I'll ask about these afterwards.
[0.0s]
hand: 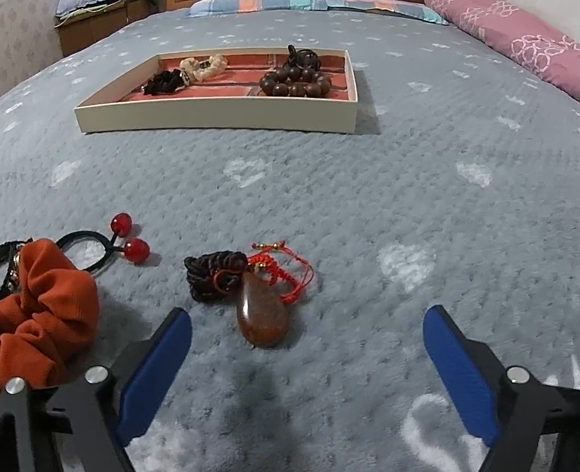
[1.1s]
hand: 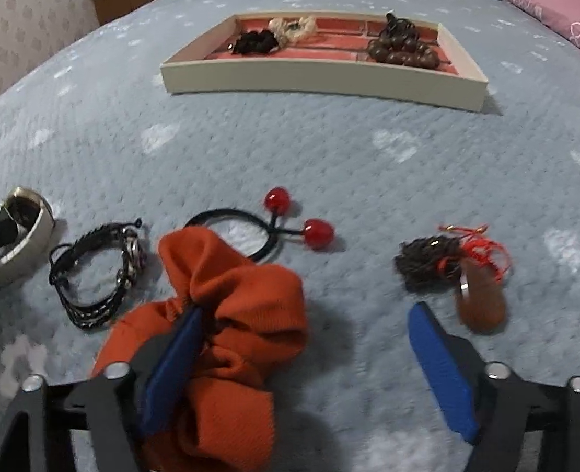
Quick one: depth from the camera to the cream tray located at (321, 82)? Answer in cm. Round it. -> 27 centimeters
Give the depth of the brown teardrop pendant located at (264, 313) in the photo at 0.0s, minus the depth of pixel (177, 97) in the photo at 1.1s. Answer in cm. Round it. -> -16 centimeters
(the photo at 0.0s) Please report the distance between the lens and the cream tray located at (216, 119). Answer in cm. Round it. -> 30 centimeters
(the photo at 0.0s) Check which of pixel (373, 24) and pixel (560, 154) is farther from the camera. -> Pixel (373, 24)
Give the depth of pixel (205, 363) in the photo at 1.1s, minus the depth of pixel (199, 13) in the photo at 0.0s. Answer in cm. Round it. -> -113 centimeters
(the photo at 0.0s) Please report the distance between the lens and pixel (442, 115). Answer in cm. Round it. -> 34 centimeters
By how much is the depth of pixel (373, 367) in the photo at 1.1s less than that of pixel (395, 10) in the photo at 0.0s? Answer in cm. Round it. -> 109 centimeters
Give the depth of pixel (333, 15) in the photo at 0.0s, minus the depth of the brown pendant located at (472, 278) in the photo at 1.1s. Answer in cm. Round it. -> 98 centimeters
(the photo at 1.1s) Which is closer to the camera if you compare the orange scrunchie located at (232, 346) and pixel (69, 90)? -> The orange scrunchie located at (232, 346)
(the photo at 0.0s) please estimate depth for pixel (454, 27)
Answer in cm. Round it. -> 114 centimeters
